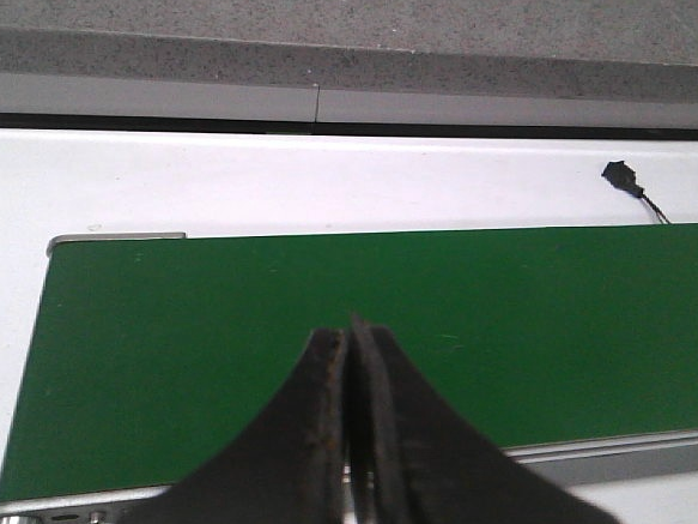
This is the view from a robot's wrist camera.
| estimated depth of pixel (198, 293) | 34 cm |
| lens-to-pixel (71, 142) distance | 50 cm |
| larger camera distance pixel (107, 384) or pixel (639, 521) | pixel (639, 521) |
| depth to pixel (64, 441) | 28 cm |
| pixel (207, 140) depth value | 53 cm |
| depth reading for pixel (655, 521) | 37 cm |
| pixel (107, 384) ↔ pixel (655, 521) distance | 33 cm |
